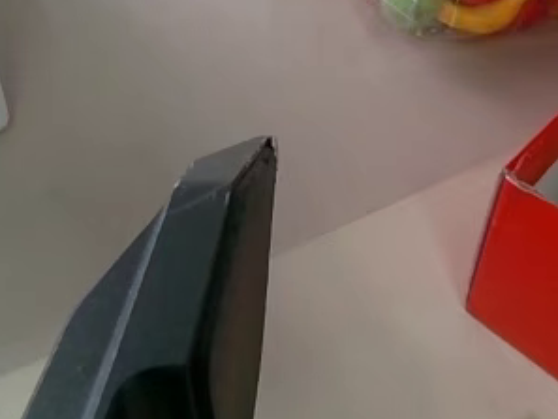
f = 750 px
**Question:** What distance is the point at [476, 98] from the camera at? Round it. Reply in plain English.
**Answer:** 35 cm.

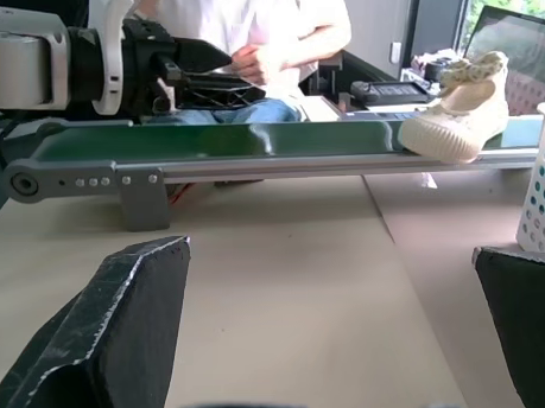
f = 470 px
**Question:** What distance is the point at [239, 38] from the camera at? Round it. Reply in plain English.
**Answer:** 101 cm.

